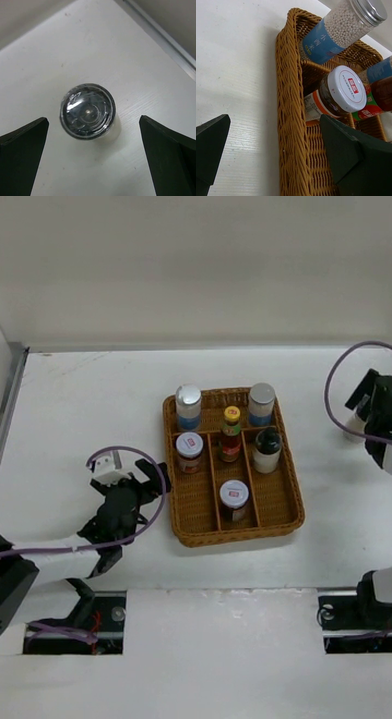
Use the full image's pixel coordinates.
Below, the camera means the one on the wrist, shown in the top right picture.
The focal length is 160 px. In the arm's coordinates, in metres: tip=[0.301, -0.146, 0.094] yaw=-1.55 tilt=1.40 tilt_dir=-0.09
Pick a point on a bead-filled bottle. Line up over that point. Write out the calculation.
Bead-filled bottle: pixel (335, 35)
Spot straight below the gripper: (243, 137)
Error right in the image ≈ 0.080 m
Error up in the image ≈ 0.131 m
Image right, in the arm's axes = (cos(yaw), sin(yaw)) = (cos(-1.55), sin(-1.55)) = (0.021, -1.000)
Image up, in the arm's axes = (-sin(yaw), cos(yaw)) = (1.000, 0.021)
Move = error right × image right + error up × image up = 0.080 × (0.021, -1.000) + 0.131 × (1.000, 0.021) = (0.133, -0.077) m
Target = tip + move = (0.301, -0.146) + (0.133, -0.077) = (0.434, -0.223) m
Distance to move = √(0.133² + (-0.077)²) = 0.154 m
Lined up already (within 0.02 m)? 0.154 ≥ 0.02, so no
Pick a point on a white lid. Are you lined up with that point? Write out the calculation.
White lid: pixel (348, 87)
Spot straight below the gripper: (243, 137)
Error right in the image ≈ 0.089 m
Error up in the image ≈ 0.049 m
Image right, in the arm's axes = (cos(yaw), sin(yaw)) = (cos(-1.55), sin(-1.55)) = (0.021, -1.000)
Image up, in the arm's axes = (-sin(yaw), cos(yaw)) = (1.000, 0.021)
Move = error right × image right + error up × image up = 0.089 × (0.021, -1.000) + 0.049 × (1.000, 0.021) = (0.051, -0.088) m
Target = tip + move = (0.301, -0.146) + (0.051, -0.088) = (0.352, -0.234) m
Distance to move = √(0.051² + (-0.088)²) = 0.102 m
Lined up (within 0.02 m)? 0.102 ≥ 0.02, so no
